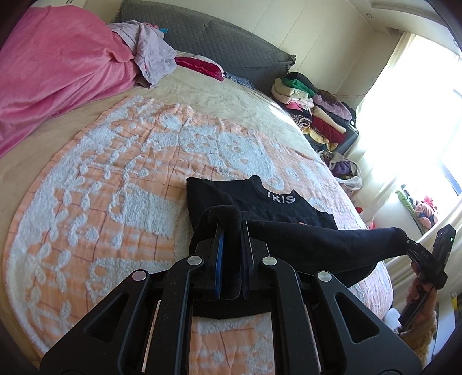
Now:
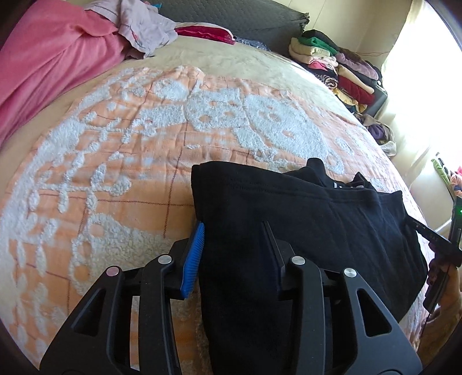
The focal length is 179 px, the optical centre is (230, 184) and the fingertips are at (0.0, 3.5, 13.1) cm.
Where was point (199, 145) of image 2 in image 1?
[186, 159]
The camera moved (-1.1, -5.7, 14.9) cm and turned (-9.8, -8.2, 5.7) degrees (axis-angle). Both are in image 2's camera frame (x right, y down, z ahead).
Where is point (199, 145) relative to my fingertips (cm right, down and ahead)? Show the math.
Match in image 1: (186, 159)
Lens distortion: too large to triangulate
Depth by eye ≈ 20.5 cm
Right of the camera = (x - centre x) × depth / focal length = (199 - 230) × 20.5 / 179 = -3.6 cm
Down from the camera = (y - centre y) × depth / focal length = (145 - 184) × 20.5 / 179 = -4.5 cm
Offset = (right, down, depth) - fingertips = (-3.6, -4.5, 20.5) - (0.0, 3.5, 13.1) = (-3.6, -8.0, 7.4) cm
Would the fingertips close on that exact spot? no
